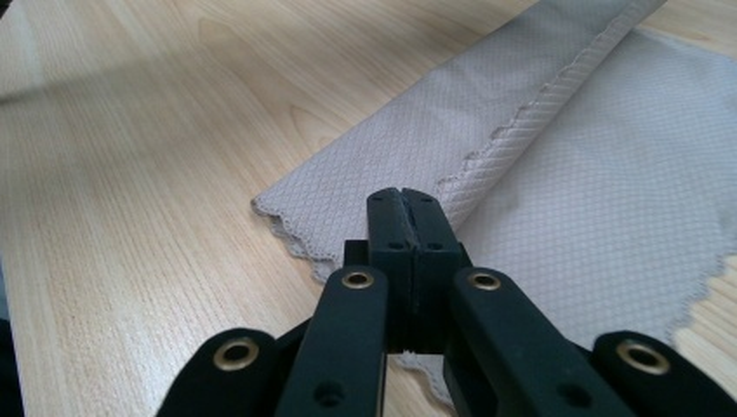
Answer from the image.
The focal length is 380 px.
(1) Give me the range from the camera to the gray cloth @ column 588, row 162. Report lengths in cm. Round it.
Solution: 17 centimeters
